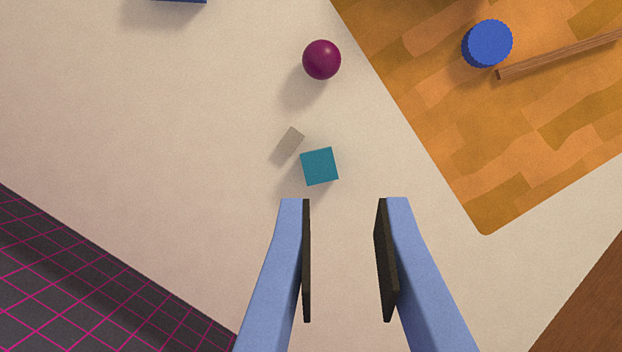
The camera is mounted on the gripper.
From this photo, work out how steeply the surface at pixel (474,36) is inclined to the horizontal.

~0 degrees

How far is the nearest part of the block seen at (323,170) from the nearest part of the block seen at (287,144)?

~0.7 centimeters

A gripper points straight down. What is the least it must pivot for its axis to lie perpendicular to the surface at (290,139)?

~0 degrees

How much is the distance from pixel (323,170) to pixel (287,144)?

~5.0 centimeters

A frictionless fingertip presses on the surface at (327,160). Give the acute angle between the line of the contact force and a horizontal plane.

~90 degrees

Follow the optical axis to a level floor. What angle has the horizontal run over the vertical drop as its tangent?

~6 degrees

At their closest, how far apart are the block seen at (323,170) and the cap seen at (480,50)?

~16.7 centimeters

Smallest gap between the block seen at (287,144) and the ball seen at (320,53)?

~5.4 centimeters

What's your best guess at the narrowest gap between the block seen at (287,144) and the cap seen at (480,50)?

~18.5 centimeters

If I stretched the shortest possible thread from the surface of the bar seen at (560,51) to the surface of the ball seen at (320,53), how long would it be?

~16.2 centimeters

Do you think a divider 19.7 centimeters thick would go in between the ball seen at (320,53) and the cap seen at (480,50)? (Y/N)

N

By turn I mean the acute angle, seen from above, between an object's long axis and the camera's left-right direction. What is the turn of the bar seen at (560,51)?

~19 degrees

